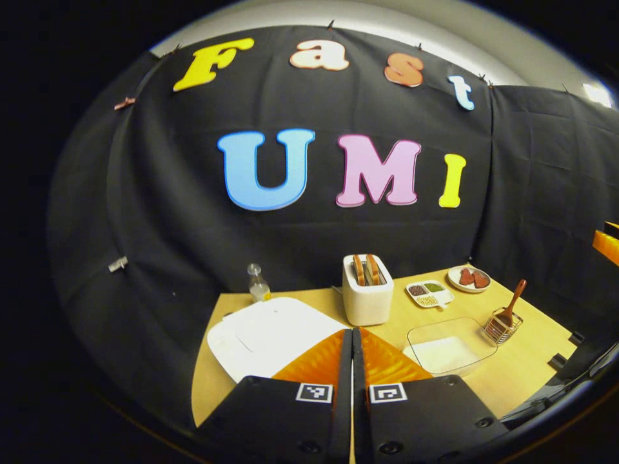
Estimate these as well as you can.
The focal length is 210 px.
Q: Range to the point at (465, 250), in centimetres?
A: 91.8
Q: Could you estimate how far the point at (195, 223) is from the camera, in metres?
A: 0.671
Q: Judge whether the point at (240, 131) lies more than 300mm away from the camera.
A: yes
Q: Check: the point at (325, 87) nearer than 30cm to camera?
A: no
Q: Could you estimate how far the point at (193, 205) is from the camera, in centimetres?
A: 65.3
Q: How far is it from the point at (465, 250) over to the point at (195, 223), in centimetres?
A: 132.1
